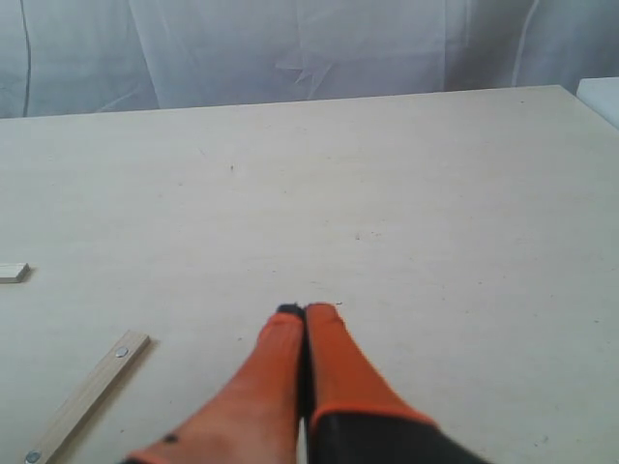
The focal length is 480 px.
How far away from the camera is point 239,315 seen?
13.92 inches

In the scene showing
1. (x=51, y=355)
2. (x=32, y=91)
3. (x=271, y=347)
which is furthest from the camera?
(x=32, y=91)

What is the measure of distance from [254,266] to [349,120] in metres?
0.287

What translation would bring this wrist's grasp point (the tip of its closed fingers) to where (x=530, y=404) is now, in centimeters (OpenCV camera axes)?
(13.2, 8.3, 16.5)

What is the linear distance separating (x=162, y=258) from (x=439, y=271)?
23.2 centimetres

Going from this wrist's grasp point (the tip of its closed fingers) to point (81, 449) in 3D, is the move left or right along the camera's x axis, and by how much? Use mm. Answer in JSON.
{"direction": "left", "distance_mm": 131}

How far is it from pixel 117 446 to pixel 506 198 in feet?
1.231

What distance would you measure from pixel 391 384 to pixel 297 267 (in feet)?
0.415

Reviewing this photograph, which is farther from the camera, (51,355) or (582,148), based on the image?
(582,148)

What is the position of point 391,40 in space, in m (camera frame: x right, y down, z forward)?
(0.123, -0.253, 0.708)

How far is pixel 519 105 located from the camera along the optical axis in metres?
0.615

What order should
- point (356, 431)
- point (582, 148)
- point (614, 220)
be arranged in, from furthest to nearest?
1. point (582, 148)
2. point (614, 220)
3. point (356, 431)

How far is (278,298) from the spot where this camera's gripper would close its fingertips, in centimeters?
24.9

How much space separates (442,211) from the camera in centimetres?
44.2

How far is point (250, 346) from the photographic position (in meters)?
0.330

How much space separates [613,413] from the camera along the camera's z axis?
10.92 inches

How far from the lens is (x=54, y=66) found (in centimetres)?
75.8

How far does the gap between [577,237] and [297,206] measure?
0.245m

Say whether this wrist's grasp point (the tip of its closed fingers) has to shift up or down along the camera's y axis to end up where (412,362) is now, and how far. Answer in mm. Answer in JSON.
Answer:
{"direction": "down", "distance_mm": 67}

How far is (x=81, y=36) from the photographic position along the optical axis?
0.727m

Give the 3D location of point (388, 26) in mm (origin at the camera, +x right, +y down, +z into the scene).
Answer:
(117, -269, 698)

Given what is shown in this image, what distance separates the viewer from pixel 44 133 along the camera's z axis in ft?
2.077

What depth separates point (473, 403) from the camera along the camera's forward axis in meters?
0.287

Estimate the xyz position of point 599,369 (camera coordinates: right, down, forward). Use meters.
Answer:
(0.182, 0.099, 0.301)

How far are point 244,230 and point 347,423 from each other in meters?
0.375

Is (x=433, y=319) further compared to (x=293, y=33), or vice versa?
(x=293, y=33)

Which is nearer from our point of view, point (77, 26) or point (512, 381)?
point (512, 381)
